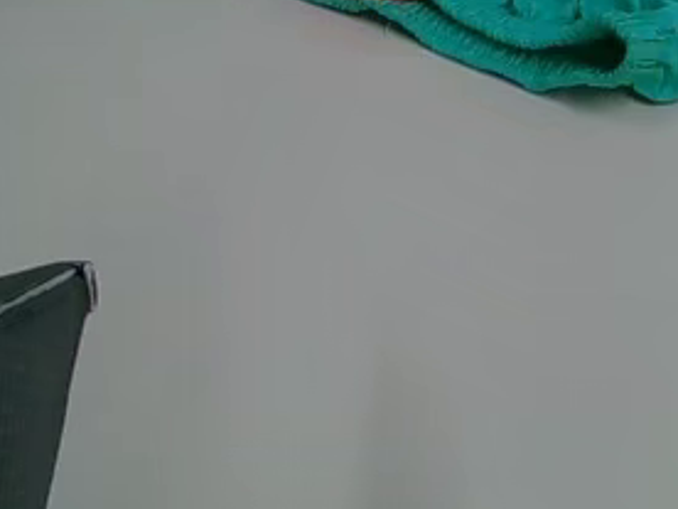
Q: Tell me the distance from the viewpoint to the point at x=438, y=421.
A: That's 21.0 centimeters.
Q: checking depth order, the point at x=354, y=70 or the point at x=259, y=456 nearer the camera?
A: Looks like the point at x=259, y=456.
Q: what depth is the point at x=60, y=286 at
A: About 9.4 centimeters.
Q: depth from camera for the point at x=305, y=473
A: Close to 19.5 centimeters.
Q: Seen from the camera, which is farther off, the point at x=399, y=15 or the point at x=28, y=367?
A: The point at x=399, y=15, it's more distant.
